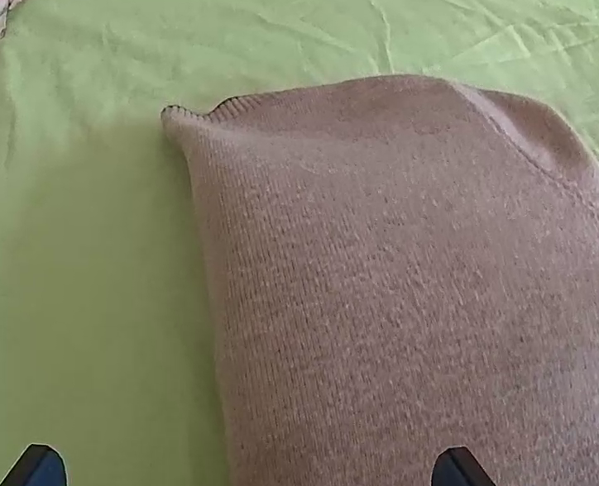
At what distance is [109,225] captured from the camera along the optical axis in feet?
0.95

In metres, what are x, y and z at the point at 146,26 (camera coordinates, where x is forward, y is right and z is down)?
(0.429, -0.135, -0.204)

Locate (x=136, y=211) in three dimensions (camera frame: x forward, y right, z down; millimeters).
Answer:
(296, -97, -21)

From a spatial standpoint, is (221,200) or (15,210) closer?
(221,200)

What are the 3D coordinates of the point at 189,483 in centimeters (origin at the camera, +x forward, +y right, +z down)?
(18.2, -4.2, 9.4)

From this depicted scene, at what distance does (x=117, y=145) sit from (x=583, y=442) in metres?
0.33

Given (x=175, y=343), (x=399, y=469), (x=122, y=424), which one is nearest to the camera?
(x=399, y=469)

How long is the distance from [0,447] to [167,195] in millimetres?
175

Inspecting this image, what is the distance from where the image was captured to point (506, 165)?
24.7cm

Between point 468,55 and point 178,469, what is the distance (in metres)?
0.40

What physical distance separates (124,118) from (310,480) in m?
0.31

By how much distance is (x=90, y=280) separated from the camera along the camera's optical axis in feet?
0.85

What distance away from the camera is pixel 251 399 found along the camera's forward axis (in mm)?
156

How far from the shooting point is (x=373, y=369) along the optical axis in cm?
15.9

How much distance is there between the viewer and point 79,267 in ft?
0.87

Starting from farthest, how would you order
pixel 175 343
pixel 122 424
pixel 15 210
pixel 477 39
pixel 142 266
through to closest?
pixel 477 39 → pixel 15 210 → pixel 142 266 → pixel 175 343 → pixel 122 424

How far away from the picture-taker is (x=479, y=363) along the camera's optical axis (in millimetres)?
165

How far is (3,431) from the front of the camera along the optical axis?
0.20m

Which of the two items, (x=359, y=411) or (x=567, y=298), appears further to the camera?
(x=567, y=298)

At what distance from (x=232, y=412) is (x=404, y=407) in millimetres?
55

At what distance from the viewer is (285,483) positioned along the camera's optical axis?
139mm

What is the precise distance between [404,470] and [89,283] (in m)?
0.19
